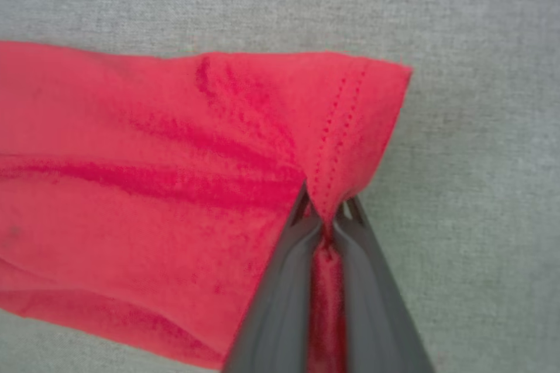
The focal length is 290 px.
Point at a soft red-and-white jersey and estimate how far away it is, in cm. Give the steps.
Pixel: (126, 162)
Opposite edges: (170, 358), (180, 58)
Size in pixels = sqrt((180 - 170)^2 + (358 - 58)^2) = 300 px
Real size: about 13.5 cm
Distance = focal length * real size / size in pixels = 290 * 13.5 / 300 = 13.1 cm
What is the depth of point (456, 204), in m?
0.118
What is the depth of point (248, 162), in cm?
11.9
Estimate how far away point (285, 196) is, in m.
0.117
